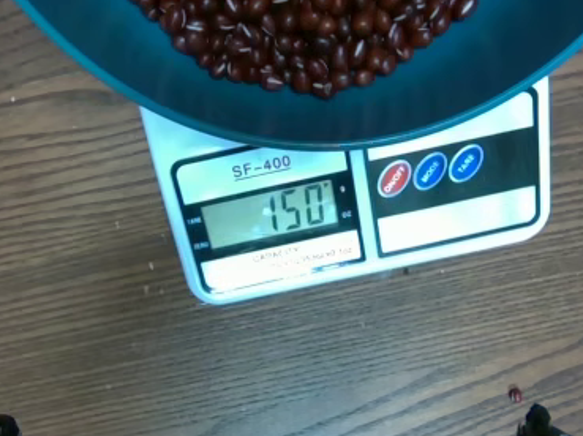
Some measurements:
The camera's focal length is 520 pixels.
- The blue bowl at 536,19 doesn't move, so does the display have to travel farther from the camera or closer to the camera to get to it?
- Closer.
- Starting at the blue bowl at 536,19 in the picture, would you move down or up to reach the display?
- Down.
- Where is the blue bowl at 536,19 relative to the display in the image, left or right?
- Right.
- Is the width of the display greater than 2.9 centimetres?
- No.
